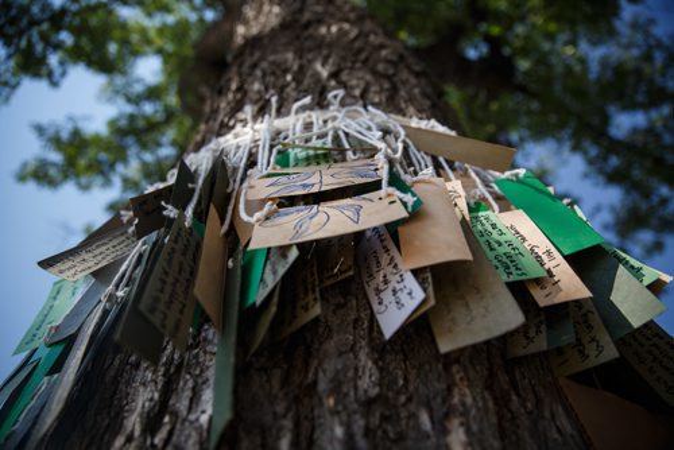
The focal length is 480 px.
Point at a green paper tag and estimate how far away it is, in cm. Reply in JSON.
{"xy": [550, 214], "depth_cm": 46.4}
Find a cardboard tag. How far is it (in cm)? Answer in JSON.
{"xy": [326, 220], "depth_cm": 36.4}
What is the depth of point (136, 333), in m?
0.31
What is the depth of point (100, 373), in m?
0.40
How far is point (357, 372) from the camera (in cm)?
35.3
